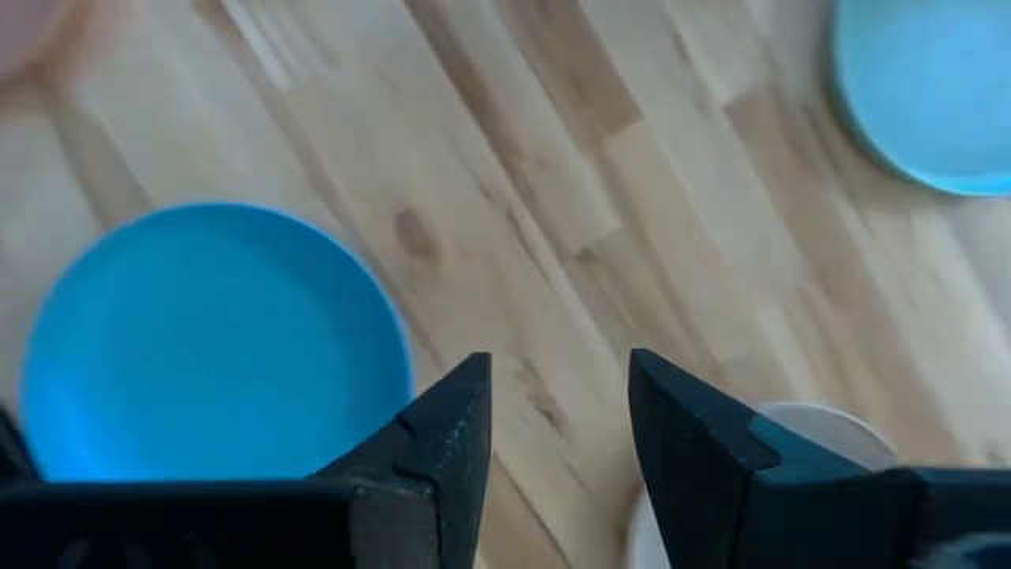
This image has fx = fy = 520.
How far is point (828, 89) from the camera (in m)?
0.311
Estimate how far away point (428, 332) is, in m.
0.305
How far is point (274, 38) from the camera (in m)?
0.290
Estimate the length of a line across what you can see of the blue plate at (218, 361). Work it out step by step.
Actual span ≈ 19.0 cm
Edges: (30, 342), (405, 342)
Span in the image = 405 − 30 = 375 px
